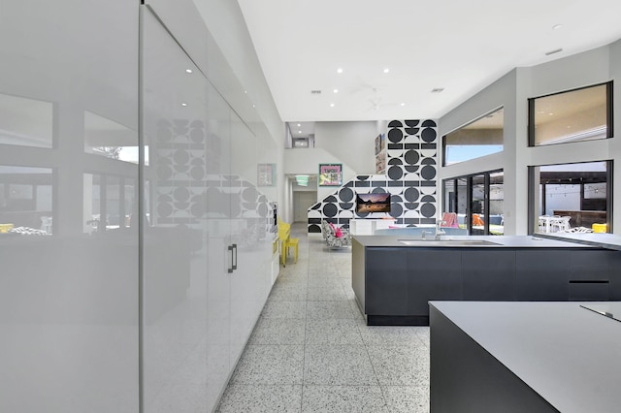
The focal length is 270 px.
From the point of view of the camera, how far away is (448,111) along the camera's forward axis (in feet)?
28.1

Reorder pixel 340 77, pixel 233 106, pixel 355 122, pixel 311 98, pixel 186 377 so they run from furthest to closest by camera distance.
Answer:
pixel 355 122 → pixel 311 98 → pixel 340 77 → pixel 233 106 → pixel 186 377

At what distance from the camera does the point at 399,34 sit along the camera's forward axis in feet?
14.2

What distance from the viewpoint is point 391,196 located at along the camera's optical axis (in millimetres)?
10125

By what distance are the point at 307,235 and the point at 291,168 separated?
9.30 ft

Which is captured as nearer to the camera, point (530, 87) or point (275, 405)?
point (275, 405)

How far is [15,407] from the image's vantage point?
0.58 metres

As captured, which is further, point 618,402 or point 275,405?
point 275,405

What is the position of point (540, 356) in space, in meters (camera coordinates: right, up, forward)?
(0.72, -0.47, 0.83)

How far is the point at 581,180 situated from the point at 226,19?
21.9ft

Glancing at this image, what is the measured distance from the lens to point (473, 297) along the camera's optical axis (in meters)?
3.00

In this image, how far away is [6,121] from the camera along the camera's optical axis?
564 mm

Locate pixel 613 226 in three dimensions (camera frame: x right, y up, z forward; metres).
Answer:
(5.31, -0.35, 4.65)

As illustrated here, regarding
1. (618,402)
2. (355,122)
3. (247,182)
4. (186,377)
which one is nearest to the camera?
(618,402)

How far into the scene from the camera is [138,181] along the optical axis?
1021 mm

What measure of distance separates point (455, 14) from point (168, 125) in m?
4.51

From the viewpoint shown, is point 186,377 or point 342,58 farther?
point 342,58

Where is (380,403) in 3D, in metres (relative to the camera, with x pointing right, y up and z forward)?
(0.50, -1.41, 1.90)

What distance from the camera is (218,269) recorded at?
1.76 m

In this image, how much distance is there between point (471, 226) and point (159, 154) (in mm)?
8780

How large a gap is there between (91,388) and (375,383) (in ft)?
6.47

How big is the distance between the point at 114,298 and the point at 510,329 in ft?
4.65

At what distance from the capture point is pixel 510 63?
17.6 ft
